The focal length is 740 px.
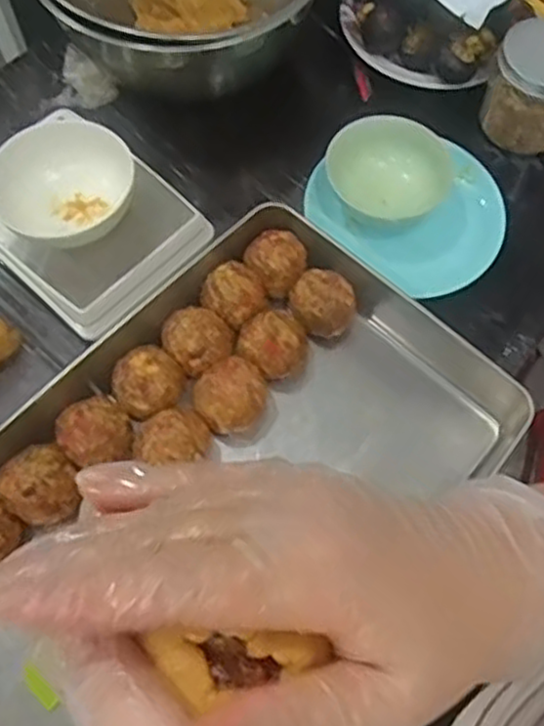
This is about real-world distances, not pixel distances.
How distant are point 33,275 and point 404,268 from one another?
31.7 cm

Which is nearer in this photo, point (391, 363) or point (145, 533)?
point (145, 533)

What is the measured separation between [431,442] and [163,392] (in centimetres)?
21.9

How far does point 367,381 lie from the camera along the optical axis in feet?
2.070

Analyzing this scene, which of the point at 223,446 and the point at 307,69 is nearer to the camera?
the point at 223,446

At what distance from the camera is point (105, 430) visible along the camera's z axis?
0.570 meters

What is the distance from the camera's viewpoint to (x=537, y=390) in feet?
4.693

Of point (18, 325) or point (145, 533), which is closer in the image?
point (145, 533)

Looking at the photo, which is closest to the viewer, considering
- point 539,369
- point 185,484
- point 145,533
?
point 145,533

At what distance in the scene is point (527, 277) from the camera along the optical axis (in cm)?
69.2

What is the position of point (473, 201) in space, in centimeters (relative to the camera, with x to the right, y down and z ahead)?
(19.1, -15.2, 68.1)

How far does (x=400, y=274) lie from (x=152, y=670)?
1.636 ft

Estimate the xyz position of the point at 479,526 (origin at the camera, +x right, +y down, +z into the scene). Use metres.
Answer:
(0.070, 0.055, 0.254)

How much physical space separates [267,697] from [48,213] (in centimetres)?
51.4

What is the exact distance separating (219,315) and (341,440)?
0.465 ft

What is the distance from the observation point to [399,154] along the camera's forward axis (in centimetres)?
66.2

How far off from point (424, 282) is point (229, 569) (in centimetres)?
48.7

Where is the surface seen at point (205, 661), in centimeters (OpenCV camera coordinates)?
(-1.7, 8.0, 21.4)

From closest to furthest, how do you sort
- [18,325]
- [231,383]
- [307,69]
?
[231,383]
[18,325]
[307,69]

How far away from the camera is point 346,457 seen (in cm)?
60.5

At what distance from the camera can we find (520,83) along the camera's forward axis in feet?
2.100

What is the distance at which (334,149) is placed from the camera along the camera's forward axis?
649mm

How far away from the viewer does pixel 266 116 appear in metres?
0.829
